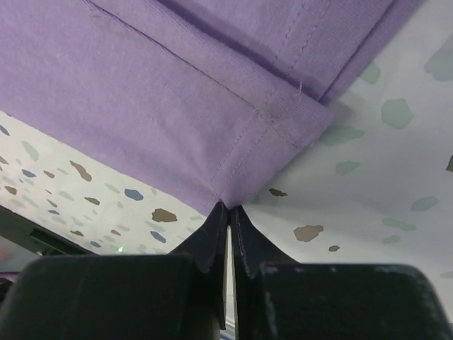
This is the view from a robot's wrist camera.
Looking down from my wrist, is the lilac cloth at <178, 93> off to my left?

Yes

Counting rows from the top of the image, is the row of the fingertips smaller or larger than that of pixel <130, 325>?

Smaller

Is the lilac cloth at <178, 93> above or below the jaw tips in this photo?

Above

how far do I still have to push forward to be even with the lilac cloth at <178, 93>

Approximately 0.017 m

